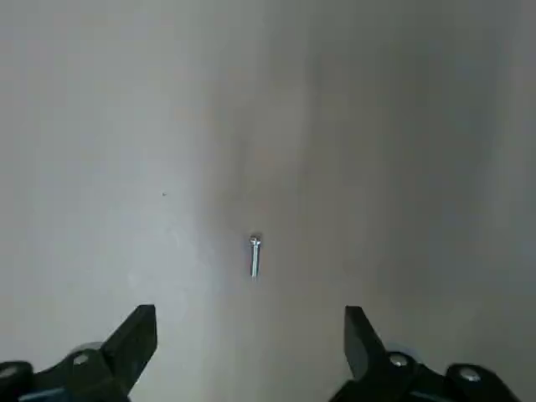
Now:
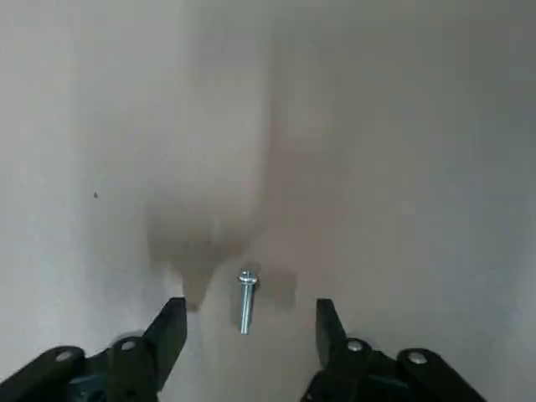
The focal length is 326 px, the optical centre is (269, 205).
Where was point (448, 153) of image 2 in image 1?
[373, 161]
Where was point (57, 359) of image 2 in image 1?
on the gripper
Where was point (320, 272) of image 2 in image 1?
[300, 237]
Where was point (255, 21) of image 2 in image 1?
[255, 91]
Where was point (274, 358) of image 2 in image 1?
[274, 294]
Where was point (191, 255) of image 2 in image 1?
[221, 229]
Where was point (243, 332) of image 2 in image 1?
[253, 276]
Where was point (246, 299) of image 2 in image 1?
[255, 255]
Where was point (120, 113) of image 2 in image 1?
[178, 145]
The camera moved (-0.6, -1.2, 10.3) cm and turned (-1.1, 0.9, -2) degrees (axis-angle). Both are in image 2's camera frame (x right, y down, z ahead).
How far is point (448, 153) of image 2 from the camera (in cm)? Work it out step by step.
Match in image 1: (373, 161)
Lens distortion: small
With the camera's turn undone = (373, 161) rotated by (1.1, -0.9, 2) degrees = (369, 158)
Shift in x = 369 − 448 = -79 px
Pixels from centre = 369 − 269 = 100 px
Depth = (focal length × move right − pixels from centre × move ahead) ÷ shift = (326 × (-0.6) − 100 × 10.3) ÷ (-79) = (-195.6 − 1030) ÷ (-79) = -1225.6 ÷ (-79) = 15.5 cm
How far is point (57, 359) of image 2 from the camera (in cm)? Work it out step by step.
Match in image 1: it moves with the camera, so can't triangulate
Estimated depth ≈ 9.6 cm
